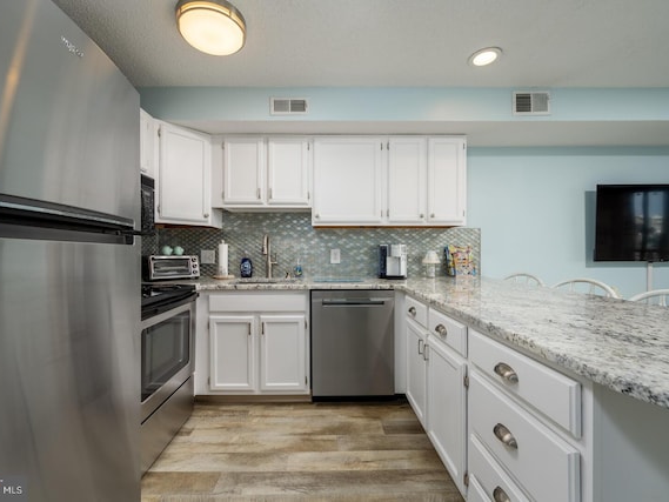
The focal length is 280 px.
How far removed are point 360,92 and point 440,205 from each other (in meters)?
1.16

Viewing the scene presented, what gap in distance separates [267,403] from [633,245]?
3.68 metres

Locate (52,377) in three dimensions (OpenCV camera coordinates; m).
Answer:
(-0.73, 0.33, 0.69)

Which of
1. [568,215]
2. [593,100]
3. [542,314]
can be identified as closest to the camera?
[542,314]

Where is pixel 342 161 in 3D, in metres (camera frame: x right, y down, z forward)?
(0.06, -0.79, 2.49)

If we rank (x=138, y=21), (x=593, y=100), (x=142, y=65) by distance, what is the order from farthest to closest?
(x=593, y=100)
(x=142, y=65)
(x=138, y=21)

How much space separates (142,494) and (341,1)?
2.69 meters

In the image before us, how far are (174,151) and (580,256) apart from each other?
3.93 metres

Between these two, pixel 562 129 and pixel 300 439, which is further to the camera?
pixel 562 129

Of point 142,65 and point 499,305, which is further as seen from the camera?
point 142,65

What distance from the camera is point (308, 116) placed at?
2221 millimetres

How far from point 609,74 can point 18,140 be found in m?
3.29

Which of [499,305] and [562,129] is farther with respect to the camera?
[562,129]

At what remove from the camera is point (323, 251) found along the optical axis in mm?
2791

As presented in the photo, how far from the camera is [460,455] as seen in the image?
4.07ft

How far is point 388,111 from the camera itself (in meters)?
2.25

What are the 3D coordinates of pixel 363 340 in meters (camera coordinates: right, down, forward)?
(0.22, 0.69, 2.19)

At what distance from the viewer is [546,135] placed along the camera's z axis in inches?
103

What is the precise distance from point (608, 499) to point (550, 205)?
2.98 m

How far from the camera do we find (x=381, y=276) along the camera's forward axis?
2.64 metres

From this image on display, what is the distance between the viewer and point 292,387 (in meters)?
2.16

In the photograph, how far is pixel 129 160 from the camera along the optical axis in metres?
1.00

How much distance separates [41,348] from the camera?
66 cm
